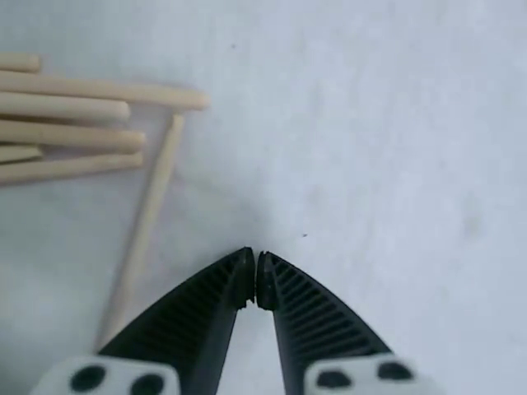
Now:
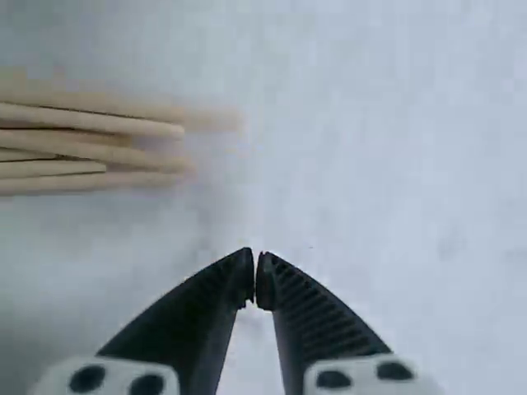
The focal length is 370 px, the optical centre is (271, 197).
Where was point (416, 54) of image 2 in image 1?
out of view
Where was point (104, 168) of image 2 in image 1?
[45, 155]
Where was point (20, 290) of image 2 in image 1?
out of view
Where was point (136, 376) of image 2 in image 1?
on the gripper
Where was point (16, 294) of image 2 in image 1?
out of view
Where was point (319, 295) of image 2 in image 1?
on the gripper
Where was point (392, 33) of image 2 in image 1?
out of view
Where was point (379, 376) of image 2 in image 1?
on the gripper
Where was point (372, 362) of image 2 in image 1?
on the gripper
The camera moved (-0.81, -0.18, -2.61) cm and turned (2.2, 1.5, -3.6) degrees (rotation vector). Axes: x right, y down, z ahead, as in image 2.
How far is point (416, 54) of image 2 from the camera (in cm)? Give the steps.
Same point in image 1: out of view, so can't triangulate
Depth ≈ 15.1 cm
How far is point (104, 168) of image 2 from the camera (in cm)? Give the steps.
Same point in image 1: (45, 155)
Lens distortion: small
Corrected for the turn = (45, 155) rotated by (-2.2, -1.5, 3.6) degrees = (35, 154)
Disparity in x = 35 - 104 = -69 px
Pixels from centre = 35 - 271 = -236 px
Depth = (focal length × move right - pixels from centre × move ahead) / disparity = (370 × (-0.81) - (-236) × (-2.61)) / (-69) = (-299.7 - 615.96) / (-69) = -915.66 / (-69) = 13.3 cm
